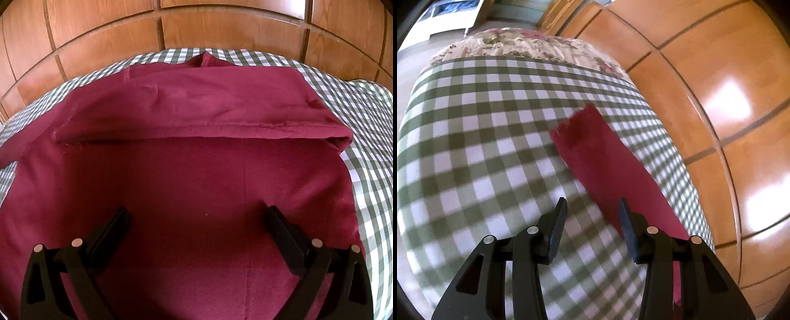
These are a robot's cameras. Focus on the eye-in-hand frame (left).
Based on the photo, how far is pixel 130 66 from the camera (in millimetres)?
272

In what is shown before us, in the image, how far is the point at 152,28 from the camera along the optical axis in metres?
0.325

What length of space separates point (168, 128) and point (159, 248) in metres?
0.103

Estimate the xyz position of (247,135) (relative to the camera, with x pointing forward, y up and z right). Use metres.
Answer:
(0.139, 0.022, 0.045)

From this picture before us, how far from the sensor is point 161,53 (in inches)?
13.09

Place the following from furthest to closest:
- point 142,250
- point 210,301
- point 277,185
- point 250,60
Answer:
point 250,60 > point 277,185 > point 142,250 > point 210,301

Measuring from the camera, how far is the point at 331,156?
127 mm

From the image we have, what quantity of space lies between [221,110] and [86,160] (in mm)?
147

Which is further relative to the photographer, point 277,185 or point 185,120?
point 185,120

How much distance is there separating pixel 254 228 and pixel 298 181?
0.185 feet

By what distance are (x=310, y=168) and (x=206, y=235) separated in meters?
0.107

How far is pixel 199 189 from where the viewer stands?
0.392 ft

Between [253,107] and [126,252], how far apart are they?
16.9 cm

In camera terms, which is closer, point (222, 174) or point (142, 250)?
point (142, 250)

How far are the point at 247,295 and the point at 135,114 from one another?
18.7cm

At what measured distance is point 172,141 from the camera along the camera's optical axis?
0.478 ft

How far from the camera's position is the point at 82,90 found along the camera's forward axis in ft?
0.793

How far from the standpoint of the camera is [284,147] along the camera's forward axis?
13.5cm

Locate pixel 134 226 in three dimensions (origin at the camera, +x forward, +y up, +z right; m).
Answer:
(0.106, -0.047, -0.045)

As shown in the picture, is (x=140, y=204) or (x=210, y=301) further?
(x=140, y=204)

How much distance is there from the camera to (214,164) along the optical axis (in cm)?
13.1

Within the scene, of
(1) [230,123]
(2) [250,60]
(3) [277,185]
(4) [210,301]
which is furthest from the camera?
(2) [250,60]

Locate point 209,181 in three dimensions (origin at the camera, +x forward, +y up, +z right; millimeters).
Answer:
(123, -16, 10)
